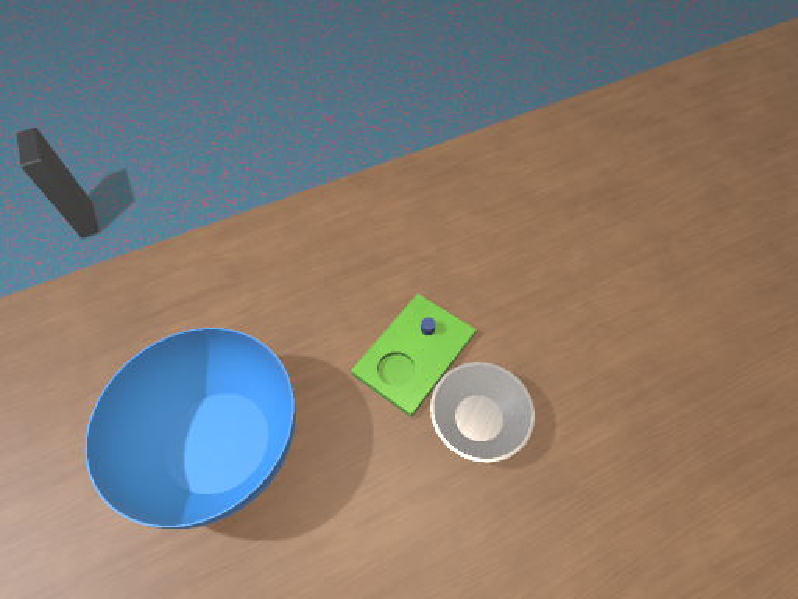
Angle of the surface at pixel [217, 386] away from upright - 50°
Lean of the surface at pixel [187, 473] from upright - 90°
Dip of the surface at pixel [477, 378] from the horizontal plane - 46°
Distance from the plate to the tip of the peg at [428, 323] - 12 millimetres
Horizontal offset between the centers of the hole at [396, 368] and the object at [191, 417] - 176 millimetres
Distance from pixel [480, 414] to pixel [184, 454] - 270 millimetres
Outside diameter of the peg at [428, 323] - 14 millimetres
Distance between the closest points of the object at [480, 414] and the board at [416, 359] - 14 millimetres
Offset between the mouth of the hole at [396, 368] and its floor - 7 millimetres
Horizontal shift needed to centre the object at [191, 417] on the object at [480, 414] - 240 millimetres
